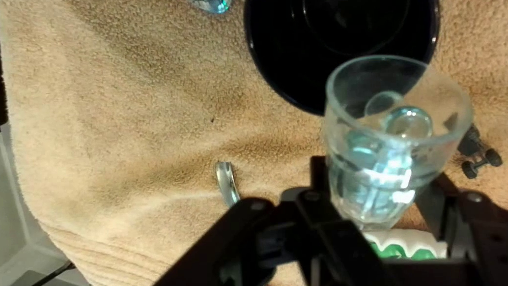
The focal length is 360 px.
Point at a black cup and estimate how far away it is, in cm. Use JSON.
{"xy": [277, 36], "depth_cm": 19.1}
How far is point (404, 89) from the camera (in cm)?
15.2
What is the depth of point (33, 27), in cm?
29.3
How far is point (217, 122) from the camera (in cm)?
29.2
